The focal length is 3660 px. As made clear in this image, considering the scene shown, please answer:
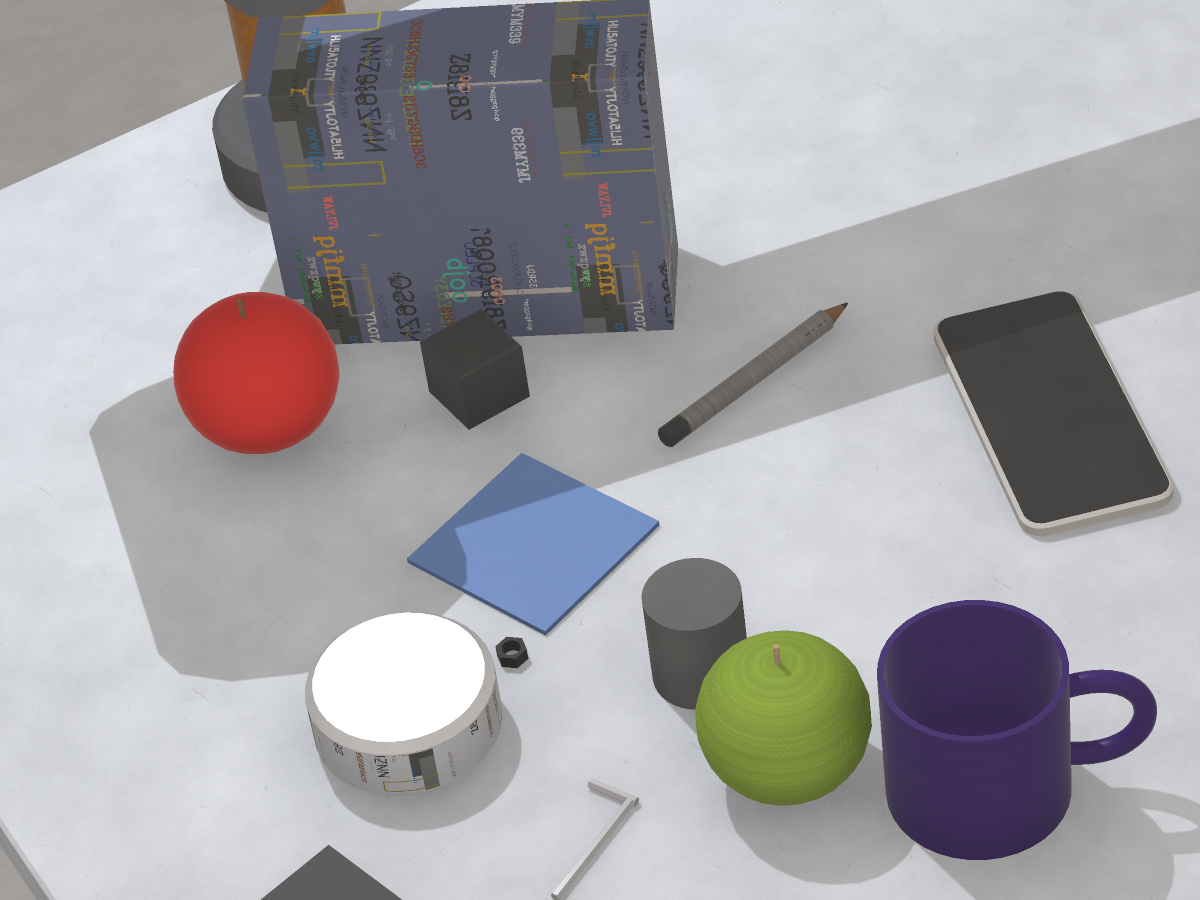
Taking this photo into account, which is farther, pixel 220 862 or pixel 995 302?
pixel 995 302

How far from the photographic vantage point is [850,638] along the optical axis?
165.1cm

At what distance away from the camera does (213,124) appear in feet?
6.291

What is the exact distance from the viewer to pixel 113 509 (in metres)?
1.761

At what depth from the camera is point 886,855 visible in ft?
5.113

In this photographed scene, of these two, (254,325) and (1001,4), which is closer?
(254,325)

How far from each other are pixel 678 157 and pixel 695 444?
217mm

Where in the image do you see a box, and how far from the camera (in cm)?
(467, 168), 174.5 cm

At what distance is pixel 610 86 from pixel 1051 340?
250 millimetres

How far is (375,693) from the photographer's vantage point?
1.609m

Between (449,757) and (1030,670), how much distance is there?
0.255m

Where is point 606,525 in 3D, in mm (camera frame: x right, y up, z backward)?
(3, -35, -1714)

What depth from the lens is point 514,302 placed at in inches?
71.02

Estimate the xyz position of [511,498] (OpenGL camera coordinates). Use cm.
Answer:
(-4.2, -2.3, -173.4)

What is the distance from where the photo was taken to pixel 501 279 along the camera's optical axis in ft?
5.885

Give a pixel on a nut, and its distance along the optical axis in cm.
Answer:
(511, 646), 166.5 cm

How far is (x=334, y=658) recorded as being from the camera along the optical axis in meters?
1.627

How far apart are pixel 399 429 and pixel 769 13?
1.187 ft

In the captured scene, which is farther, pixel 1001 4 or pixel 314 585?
pixel 1001 4
